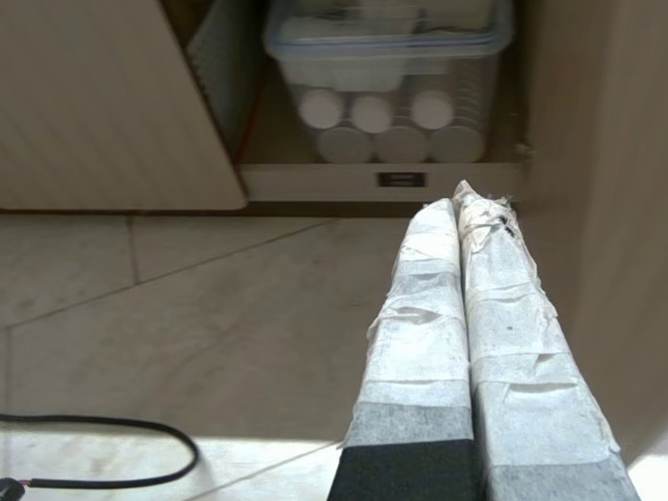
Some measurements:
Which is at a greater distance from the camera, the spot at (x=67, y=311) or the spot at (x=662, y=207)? spot at (x=67, y=311)
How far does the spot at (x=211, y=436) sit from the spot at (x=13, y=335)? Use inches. 13.9
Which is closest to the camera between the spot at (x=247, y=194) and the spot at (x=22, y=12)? spot at (x=22, y=12)
